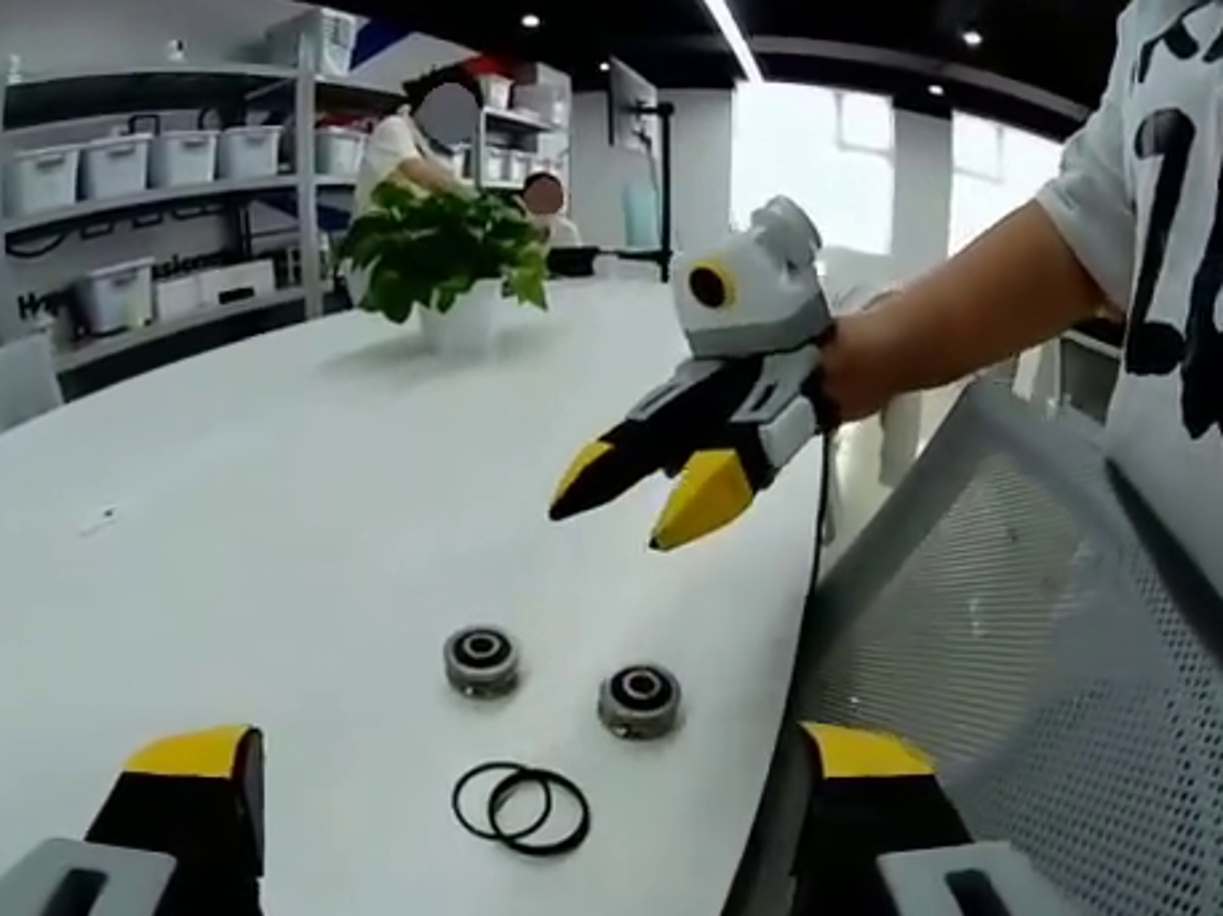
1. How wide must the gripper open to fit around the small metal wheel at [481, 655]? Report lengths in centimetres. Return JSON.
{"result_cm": 3.8}
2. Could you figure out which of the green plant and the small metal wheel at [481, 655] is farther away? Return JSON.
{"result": "green plant"}
